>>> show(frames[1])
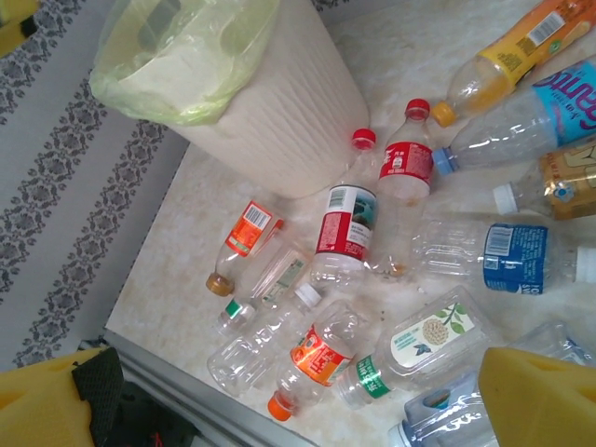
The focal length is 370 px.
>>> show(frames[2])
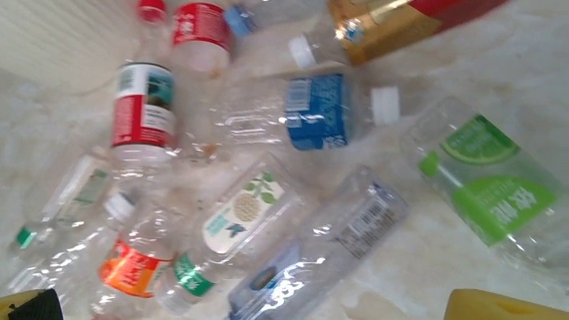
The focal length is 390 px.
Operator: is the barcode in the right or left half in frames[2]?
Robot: right
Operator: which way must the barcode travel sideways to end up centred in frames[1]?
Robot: left
